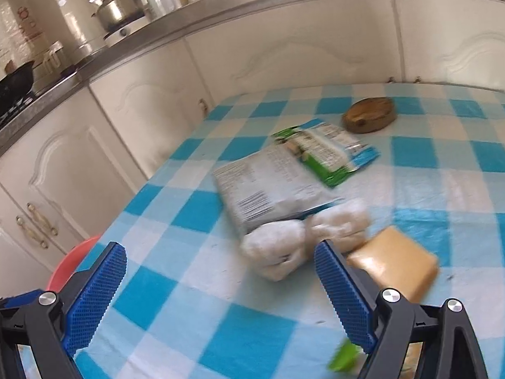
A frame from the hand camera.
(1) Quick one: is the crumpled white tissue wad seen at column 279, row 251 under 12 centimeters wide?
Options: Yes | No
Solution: Yes
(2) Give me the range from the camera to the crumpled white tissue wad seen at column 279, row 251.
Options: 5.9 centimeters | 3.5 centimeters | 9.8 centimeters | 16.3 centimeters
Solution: 16.3 centimeters
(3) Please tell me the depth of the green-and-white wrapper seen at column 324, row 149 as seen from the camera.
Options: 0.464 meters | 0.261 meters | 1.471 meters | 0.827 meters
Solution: 0.261 meters
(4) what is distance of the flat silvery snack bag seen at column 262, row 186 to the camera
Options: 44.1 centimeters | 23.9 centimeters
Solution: 23.9 centimeters
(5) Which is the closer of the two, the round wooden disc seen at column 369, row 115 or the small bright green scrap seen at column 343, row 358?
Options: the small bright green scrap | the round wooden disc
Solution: the small bright green scrap
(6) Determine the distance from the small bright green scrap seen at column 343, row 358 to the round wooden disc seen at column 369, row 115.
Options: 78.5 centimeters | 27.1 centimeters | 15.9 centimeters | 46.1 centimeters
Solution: 27.1 centimeters
